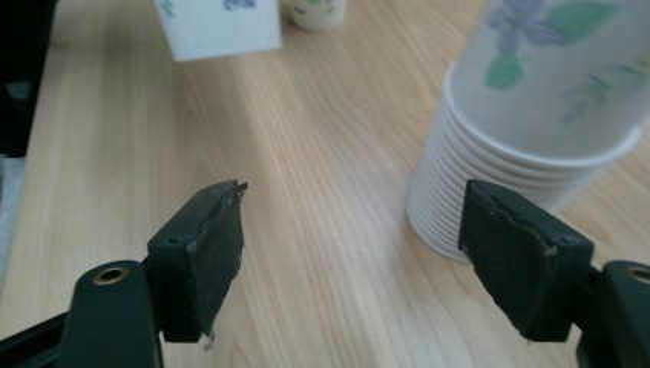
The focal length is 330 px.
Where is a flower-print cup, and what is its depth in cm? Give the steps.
Position in the image: (321, 16)
Edge pixels: (292, 16), (344, 16)
Span in the image = 344 - 292 = 52 px
Actual span ≈ 5.1 cm
Distance from the camera = focal length × actual span / span in the image = 330 × 5.1 / 52 = 32.4 cm
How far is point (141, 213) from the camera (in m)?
0.220
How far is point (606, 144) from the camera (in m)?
0.111
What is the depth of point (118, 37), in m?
0.336
